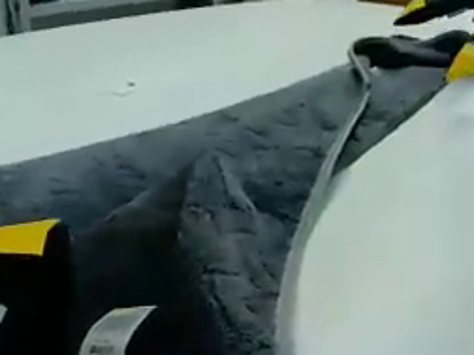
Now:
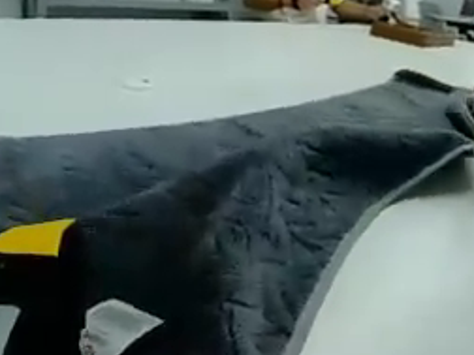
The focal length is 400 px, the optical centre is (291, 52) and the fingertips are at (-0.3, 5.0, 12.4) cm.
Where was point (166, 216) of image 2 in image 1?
[145, 217]
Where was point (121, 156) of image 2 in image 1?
[108, 170]
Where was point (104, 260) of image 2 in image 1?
[91, 267]
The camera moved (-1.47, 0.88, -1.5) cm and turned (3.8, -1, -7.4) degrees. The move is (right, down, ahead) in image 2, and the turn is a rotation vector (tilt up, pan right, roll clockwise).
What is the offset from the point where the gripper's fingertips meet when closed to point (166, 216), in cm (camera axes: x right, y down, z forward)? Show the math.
In image 1: (145, 217)
Lens distortion: too large to triangulate
Depth ≈ 21.5 cm
Right of the camera ≈ -7.5 cm
Down from the camera ≈ 9.8 cm
From the fingertips = (right, down, depth) − fingertips = (-7.5, 9.8, 21.5) − (-0.3, 5.0, 12.4) = (-7.2, 4.8, 9.1) cm
Between the fingers? no
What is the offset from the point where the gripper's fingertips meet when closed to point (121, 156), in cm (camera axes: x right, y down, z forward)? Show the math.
In image 1: (108, 170)
Lens distortion: too large to triangulate
Depth ≈ 29.5 cm
Right of the camera ≈ -13.8 cm
Down from the camera ≈ 8.5 cm
From the fingertips = (right, down, depth) − fingertips = (-13.8, 8.5, 29.5) − (-0.3, 5.0, 12.4) = (-13.5, 3.5, 17.1) cm
Between the fingers? no
